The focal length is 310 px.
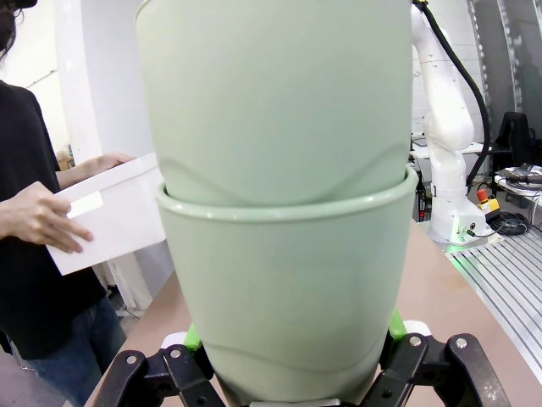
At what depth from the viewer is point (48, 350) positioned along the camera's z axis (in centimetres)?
48.0

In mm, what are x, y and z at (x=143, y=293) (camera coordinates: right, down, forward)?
(-950, 618, 2075)

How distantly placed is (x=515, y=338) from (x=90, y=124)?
2214 millimetres

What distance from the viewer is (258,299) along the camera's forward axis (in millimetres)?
72

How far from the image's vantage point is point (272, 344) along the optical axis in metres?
0.078

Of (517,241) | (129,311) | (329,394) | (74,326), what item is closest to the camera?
(329,394)

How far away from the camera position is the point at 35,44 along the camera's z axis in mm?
1899

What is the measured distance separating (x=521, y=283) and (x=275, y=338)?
2.638 feet

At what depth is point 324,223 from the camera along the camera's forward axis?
0.206 ft

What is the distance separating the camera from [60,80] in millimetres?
1601

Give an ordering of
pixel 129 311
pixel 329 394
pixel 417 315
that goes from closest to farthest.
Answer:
pixel 329 394, pixel 417 315, pixel 129 311

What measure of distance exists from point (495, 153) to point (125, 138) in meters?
3.044

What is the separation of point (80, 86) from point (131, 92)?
0.551 m

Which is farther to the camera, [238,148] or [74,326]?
[74,326]

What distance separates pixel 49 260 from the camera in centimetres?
51.5

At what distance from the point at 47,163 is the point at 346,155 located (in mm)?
711

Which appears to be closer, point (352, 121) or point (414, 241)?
point (352, 121)

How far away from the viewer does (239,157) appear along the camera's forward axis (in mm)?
61

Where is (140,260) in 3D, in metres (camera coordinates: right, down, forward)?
(-0.949, 0.364, 2.048)

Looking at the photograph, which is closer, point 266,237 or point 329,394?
point 266,237

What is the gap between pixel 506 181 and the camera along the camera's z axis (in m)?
0.920

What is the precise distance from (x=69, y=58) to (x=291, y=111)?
7.356ft

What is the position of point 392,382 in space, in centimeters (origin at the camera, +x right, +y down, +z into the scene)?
(3.5, 5.0, 7.5)
